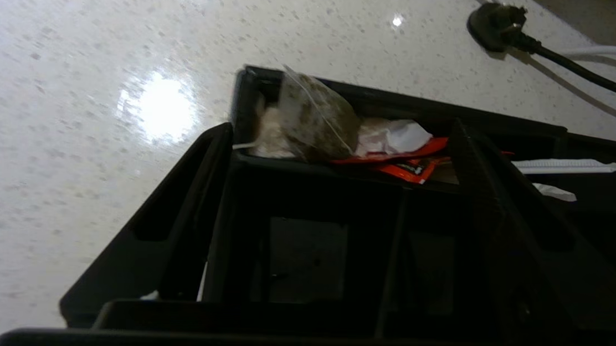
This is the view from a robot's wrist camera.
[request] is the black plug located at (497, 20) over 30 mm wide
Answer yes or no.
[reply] Yes
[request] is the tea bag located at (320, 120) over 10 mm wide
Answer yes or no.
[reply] Yes
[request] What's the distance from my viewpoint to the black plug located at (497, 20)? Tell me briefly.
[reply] Depth: 273 mm.
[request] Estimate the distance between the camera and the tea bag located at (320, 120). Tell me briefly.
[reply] Close to 141 mm.
